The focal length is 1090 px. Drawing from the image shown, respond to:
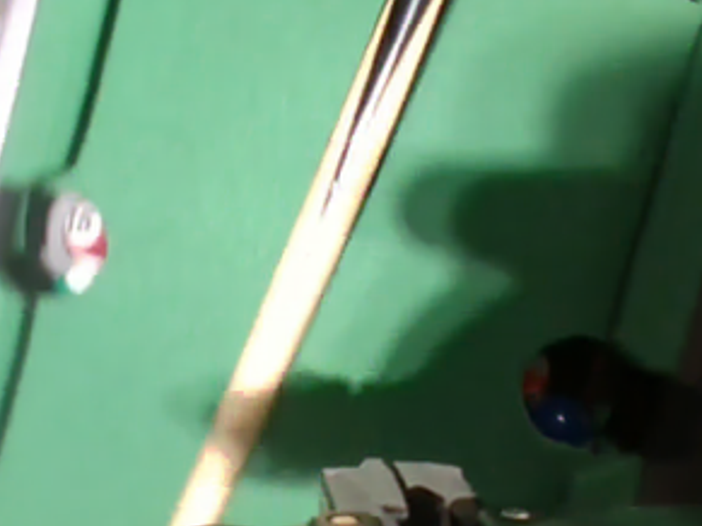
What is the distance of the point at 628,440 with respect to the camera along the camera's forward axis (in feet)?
1.16

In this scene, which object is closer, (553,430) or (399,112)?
(399,112)

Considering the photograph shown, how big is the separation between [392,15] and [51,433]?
166mm

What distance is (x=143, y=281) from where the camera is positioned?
0.34 m

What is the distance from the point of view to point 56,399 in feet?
1.11

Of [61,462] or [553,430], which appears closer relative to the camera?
[61,462]

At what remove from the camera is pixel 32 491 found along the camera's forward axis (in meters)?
0.34

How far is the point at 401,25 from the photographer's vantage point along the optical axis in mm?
314

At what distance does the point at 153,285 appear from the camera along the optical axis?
0.34 meters

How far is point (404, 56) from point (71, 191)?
0.362 feet

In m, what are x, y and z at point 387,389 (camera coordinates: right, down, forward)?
(0.011, 0.040, 0.354)

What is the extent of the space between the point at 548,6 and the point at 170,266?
0.14 meters

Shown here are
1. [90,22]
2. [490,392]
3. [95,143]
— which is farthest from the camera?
[490,392]

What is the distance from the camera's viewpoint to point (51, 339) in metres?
0.34

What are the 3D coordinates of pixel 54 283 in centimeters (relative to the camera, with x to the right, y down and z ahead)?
(-9.8, 0.7, 35.2)

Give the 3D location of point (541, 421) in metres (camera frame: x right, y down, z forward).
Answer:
(0.060, 0.050, 0.362)

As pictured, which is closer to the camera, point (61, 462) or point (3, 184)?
point (3, 184)

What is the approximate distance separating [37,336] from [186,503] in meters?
0.07

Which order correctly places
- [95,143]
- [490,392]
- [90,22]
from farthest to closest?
[490,392] > [95,143] > [90,22]

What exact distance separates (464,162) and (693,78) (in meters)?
0.07

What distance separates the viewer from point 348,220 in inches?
12.78

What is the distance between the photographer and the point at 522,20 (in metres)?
0.35

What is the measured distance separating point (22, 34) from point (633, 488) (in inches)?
8.99
